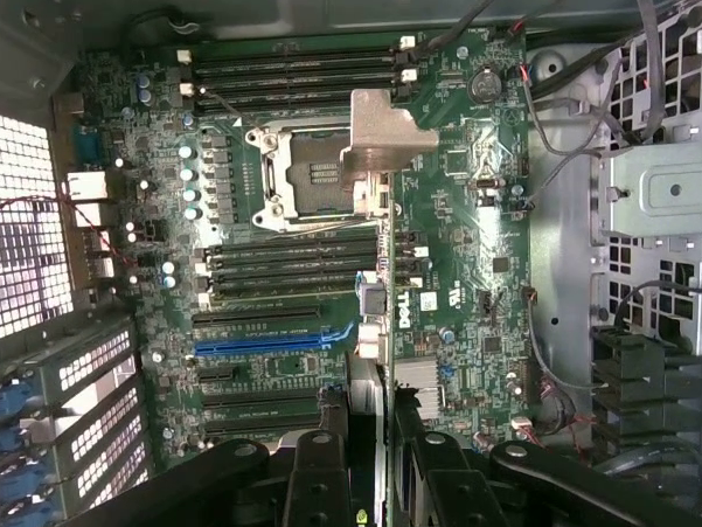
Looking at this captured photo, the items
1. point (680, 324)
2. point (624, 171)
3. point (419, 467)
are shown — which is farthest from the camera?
point (680, 324)

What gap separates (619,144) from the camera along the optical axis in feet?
1.01

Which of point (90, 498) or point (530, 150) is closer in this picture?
point (90, 498)

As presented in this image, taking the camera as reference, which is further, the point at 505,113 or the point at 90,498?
the point at 505,113

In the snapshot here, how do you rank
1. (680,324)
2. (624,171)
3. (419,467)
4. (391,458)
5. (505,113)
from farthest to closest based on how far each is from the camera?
(505,113) → (680,324) → (624,171) → (391,458) → (419,467)

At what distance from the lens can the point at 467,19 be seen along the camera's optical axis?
0.848 feet

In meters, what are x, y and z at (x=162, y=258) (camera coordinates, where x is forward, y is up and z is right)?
(0.319, 0.003, -0.132)

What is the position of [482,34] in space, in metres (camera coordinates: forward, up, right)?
(0.313, 0.155, 0.089)

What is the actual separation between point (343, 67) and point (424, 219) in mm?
116

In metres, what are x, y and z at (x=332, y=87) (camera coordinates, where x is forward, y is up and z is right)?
(0.310, 0.118, -0.013)

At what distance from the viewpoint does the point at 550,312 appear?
35.2cm

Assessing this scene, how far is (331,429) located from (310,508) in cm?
4.3

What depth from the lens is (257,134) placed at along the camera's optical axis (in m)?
0.31

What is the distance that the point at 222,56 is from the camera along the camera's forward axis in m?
0.30

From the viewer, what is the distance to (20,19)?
0.21m

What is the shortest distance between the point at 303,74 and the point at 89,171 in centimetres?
15.7

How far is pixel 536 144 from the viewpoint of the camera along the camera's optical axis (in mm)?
326

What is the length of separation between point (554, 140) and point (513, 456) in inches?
11.52

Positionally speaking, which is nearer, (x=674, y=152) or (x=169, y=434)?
(x=674, y=152)

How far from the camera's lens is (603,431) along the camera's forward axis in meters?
0.29

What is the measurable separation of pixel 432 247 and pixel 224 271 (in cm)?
14.7

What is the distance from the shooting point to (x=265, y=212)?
1.039ft

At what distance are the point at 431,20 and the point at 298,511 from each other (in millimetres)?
307
